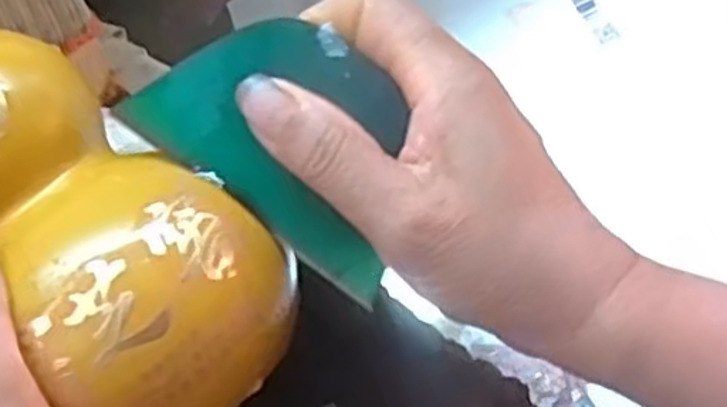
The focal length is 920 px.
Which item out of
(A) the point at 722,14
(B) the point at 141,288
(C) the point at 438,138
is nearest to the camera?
(B) the point at 141,288

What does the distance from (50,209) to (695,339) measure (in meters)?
0.179

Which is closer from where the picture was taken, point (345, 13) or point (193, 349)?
point (193, 349)

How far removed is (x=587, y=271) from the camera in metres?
0.252

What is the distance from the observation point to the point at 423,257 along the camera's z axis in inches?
9.76

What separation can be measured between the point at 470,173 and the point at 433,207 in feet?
0.047

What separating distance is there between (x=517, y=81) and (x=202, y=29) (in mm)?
154

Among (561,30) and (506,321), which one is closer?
(506,321)

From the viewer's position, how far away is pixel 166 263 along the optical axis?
0.239 metres

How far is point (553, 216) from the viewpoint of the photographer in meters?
0.257

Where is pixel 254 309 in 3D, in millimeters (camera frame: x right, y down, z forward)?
(-30, 30, 258)

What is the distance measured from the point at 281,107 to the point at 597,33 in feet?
0.725

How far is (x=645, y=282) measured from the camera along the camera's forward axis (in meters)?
0.255

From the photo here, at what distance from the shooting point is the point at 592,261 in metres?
0.254

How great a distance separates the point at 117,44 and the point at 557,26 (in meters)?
0.203

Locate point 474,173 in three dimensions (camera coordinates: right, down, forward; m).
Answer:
(0.030, -0.008, 0.250)

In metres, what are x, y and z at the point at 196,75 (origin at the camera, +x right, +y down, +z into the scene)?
(-0.048, -0.037, 0.265)

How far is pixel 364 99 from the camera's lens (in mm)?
271

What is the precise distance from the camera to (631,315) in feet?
0.822

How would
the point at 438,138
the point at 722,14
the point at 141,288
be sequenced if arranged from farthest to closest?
1. the point at 722,14
2. the point at 438,138
3. the point at 141,288

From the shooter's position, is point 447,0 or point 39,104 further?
point 447,0

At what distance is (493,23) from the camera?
1.431 feet

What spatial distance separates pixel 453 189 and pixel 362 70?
0.048m
